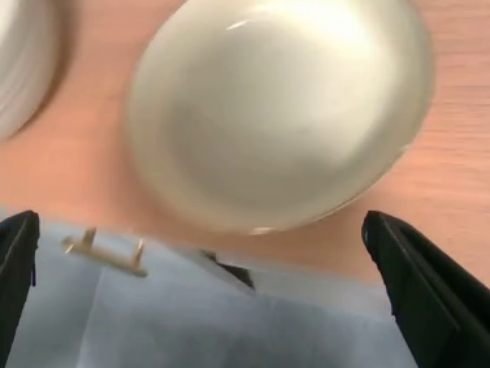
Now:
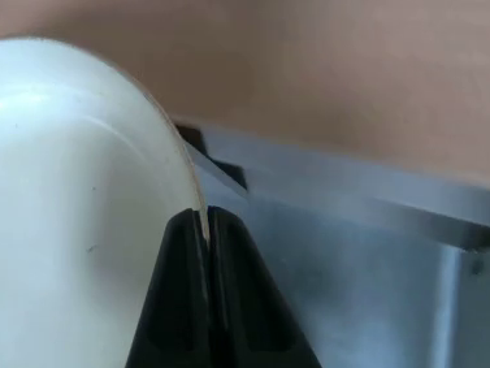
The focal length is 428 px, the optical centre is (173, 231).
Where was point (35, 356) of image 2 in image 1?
out of view
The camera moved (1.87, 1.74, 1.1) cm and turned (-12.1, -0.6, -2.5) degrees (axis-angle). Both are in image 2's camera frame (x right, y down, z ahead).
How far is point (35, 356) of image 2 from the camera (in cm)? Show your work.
Same point in image 1: out of view, so can't triangulate
Depth by eye ≈ 16.1 cm
